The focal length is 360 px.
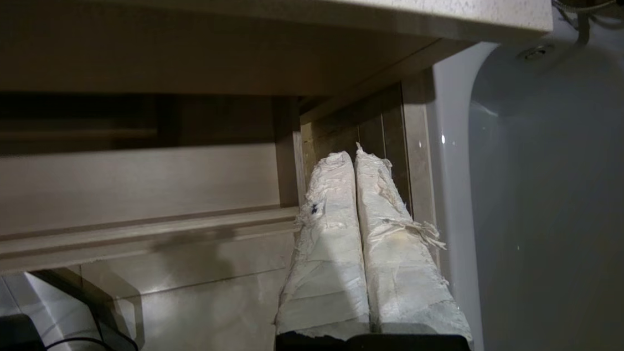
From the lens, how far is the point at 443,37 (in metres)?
0.333

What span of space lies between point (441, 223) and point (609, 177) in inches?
20.31

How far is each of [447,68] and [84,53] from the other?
536mm

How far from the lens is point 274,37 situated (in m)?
0.331

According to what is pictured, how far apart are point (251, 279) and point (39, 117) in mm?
715

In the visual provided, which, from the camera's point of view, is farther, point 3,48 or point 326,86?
point 326,86

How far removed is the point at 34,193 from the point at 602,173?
3.916ft

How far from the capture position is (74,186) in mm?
674

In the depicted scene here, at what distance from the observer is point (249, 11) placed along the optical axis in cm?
24.9

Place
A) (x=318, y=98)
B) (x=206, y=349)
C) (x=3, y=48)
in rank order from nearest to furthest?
(x=3, y=48), (x=318, y=98), (x=206, y=349)

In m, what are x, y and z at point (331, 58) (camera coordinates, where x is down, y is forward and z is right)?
(-0.136, 0.417, 0.022)

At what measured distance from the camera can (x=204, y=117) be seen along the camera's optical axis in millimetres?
780

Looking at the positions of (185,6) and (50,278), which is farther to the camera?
(50,278)

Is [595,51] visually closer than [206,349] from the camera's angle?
Yes

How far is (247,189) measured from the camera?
2.682ft

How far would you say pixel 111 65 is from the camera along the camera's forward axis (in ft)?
1.209

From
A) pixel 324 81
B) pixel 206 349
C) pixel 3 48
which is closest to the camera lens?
pixel 3 48

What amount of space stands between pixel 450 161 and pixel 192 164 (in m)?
0.518

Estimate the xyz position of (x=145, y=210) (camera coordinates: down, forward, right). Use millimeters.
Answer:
(70, 727, -337)

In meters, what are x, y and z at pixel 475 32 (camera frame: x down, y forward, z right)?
(-0.132, 0.329, 0.151)

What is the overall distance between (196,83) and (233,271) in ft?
2.407

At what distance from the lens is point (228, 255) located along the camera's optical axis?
107.4 cm

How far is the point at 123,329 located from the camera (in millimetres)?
945
